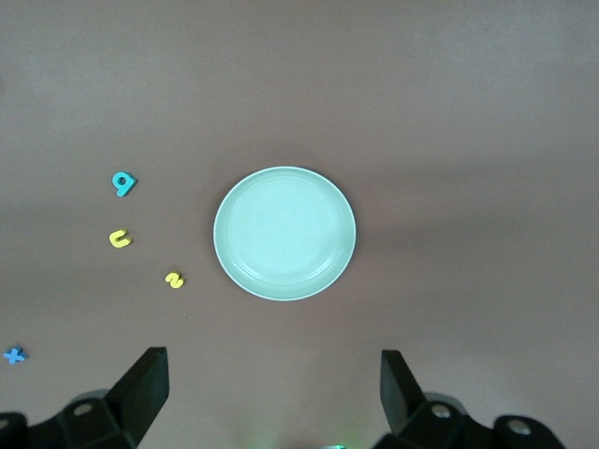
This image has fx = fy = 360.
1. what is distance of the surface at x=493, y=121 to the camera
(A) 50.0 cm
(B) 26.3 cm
A
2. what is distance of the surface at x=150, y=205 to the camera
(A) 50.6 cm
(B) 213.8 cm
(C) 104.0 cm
A
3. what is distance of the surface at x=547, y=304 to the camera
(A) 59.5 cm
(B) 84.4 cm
A
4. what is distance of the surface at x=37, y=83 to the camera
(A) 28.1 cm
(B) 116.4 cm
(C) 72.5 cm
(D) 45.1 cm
D
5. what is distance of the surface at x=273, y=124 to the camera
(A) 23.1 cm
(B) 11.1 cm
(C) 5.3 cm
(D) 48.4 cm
D
